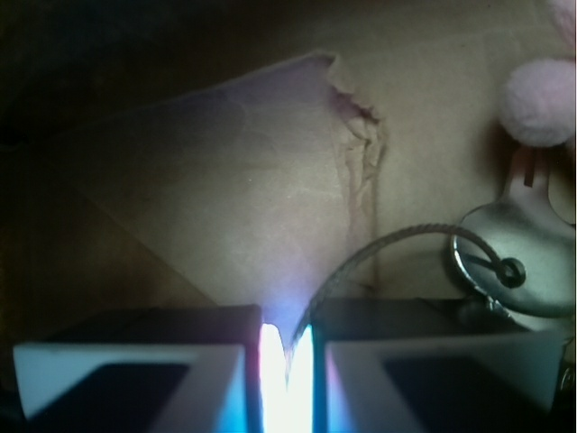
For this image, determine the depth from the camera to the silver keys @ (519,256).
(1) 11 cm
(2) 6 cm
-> 2
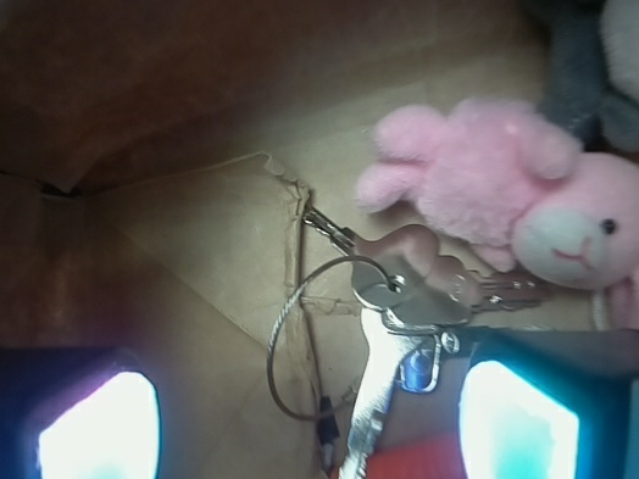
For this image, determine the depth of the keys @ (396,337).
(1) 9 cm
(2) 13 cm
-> 2
